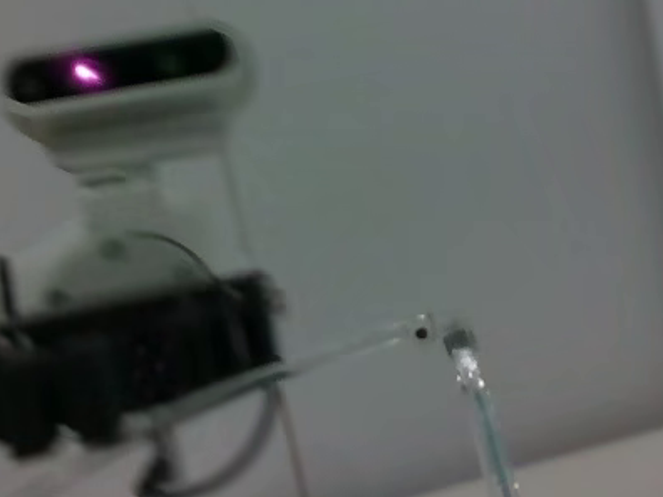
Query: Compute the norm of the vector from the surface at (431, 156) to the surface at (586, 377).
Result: approximately 9.5 inches
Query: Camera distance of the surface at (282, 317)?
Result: approximately 32.5 inches
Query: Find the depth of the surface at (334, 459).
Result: approximately 33.6 inches
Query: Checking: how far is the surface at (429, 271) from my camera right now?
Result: approximately 33.4 inches
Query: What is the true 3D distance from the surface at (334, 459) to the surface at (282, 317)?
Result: approximately 5.1 inches
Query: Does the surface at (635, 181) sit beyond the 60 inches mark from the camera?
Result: no
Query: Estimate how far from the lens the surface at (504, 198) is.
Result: approximately 33.6 inches
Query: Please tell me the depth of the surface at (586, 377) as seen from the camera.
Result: approximately 35.3 inches
